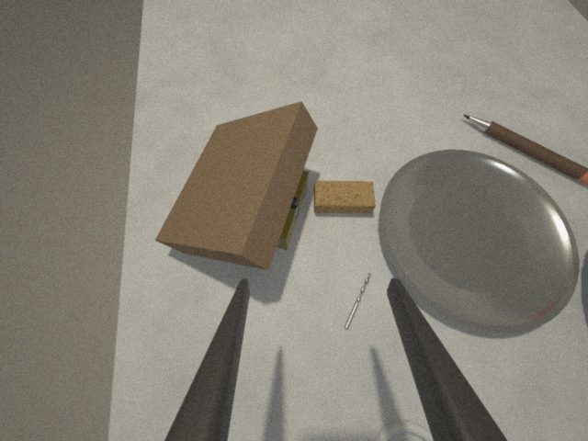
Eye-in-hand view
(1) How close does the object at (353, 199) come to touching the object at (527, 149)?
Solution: around 14.1 cm
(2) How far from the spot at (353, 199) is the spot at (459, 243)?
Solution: around 10.1 cm
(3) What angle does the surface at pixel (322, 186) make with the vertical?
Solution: around 90°
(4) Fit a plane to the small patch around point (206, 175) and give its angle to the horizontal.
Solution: around 32°
